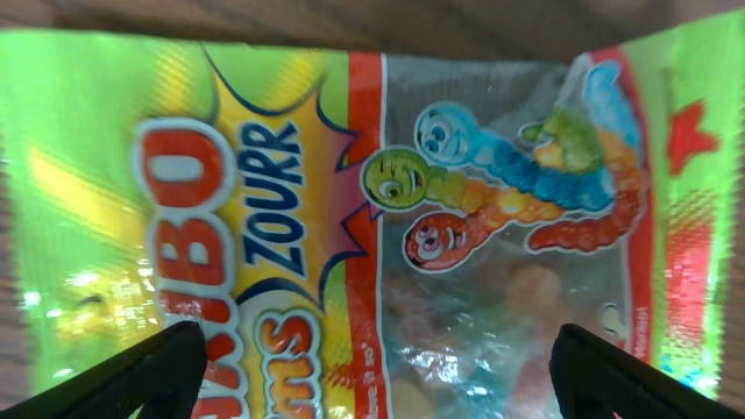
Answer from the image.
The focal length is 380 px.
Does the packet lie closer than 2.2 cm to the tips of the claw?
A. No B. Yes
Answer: A
